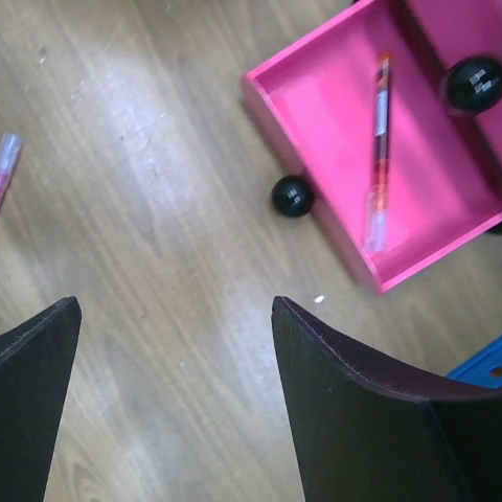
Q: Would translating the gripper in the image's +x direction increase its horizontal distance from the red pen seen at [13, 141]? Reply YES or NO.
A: YES.
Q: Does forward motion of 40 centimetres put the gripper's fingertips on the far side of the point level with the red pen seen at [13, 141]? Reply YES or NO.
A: YES.
